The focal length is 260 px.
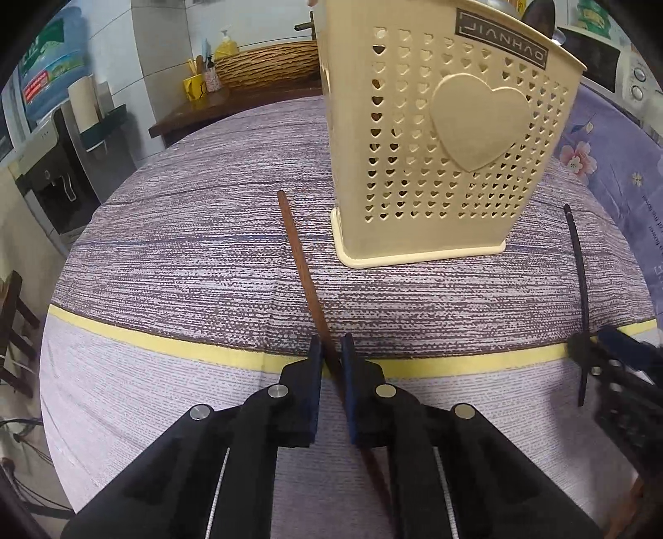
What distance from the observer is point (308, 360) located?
0.101m

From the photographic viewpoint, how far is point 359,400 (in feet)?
0.260

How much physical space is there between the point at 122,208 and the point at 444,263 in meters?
0.364

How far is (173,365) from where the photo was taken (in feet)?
0.405

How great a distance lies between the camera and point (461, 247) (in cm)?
15.9

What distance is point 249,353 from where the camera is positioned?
0.129 meters

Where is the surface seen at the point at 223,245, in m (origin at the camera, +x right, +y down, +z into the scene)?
(-0.082, -0.025, 0.179)

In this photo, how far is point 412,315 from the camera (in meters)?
0.139

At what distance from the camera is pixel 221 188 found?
228mm

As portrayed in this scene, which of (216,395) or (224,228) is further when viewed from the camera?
(224,228)

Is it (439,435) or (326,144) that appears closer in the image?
(439,435)

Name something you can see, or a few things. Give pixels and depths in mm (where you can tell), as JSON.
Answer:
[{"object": "brown chopstick", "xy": [301, 265], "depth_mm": 164}, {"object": "bench", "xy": [15, 304]}, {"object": "cream utensil holder", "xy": [448, 137], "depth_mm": 91}]

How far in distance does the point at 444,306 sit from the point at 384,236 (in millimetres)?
55

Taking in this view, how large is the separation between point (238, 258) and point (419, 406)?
14.7cm

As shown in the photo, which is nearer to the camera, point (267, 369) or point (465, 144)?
point (465, 144)

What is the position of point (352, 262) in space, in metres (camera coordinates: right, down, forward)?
(0.012, -0.010, 0.158)

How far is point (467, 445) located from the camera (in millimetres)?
52

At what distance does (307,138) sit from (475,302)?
271 millimetres
